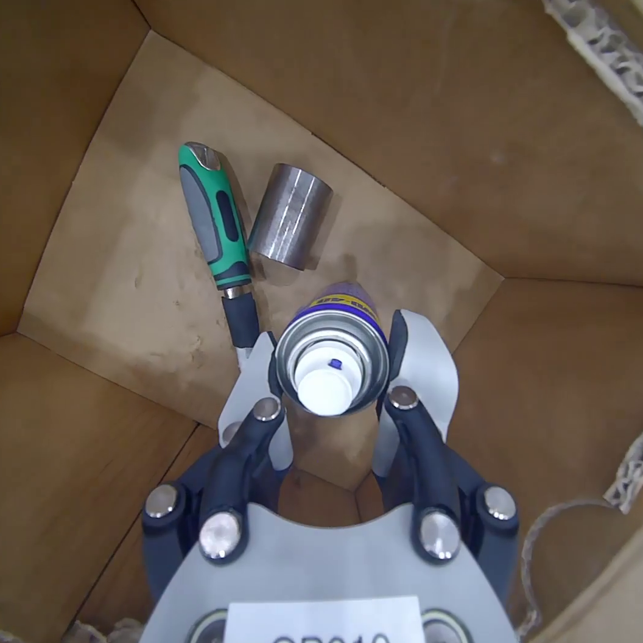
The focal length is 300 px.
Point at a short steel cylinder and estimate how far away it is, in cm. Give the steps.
Position in the image: (291, 215)
Edges: (273, 259), (306, 172)
Size in pixels = sqrt((306 - 273)^2 + (259 - 172)^2) = 93 px
Real size ≈ 5.7 cm
Depth = focal length * real size / size in pixels = 300 * 5.7 / 93 = 18.4 cm
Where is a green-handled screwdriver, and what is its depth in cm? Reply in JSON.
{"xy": [216, 219], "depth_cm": 18.0}
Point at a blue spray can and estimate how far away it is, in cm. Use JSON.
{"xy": [334, 359], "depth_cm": 9.7}
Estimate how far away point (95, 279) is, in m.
0.206
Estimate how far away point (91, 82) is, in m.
0.162
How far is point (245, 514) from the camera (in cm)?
6.7
